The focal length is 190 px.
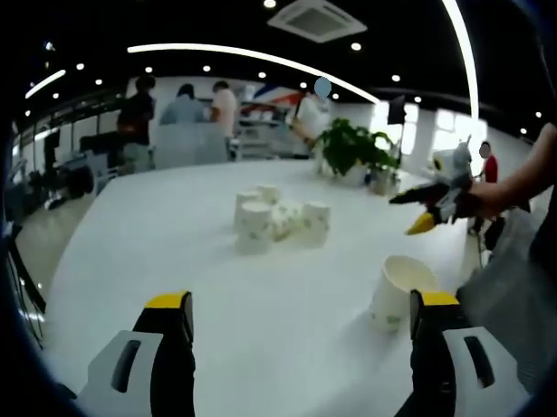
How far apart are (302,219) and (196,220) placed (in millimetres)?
266

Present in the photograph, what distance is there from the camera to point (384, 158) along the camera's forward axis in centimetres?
72.1

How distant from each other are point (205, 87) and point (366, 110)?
4.49m

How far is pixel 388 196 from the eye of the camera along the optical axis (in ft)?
2.53

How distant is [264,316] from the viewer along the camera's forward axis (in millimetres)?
223

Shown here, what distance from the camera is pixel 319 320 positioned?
0.714 ft

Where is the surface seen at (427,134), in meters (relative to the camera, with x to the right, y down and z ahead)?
(3.803, -1.973, 3.594)

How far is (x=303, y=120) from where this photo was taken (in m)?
1.56

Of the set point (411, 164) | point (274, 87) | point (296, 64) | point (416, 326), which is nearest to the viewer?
point (416, 326)

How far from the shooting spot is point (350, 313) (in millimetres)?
226

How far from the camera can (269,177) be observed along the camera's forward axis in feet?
2.88

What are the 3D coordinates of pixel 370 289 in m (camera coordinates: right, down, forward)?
(0.149, 0.132, 0.269)

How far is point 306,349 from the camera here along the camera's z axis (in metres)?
0.18

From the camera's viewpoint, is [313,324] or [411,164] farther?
[411,164]

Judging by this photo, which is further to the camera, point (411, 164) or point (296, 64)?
point (411, 164)

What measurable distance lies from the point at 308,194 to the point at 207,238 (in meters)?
0.41

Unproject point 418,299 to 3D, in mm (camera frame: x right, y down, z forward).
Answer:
(76, 51, 76)

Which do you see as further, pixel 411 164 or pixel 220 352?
pixel 411 164

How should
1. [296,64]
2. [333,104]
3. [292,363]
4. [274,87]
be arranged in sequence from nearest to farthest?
[292,363] < [296,64] < [274,87] < [333,104]

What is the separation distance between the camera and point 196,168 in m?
0.99

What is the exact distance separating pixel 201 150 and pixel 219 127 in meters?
0.20

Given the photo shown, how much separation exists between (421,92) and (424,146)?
1442 mm

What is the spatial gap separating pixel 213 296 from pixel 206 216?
269 millimetres
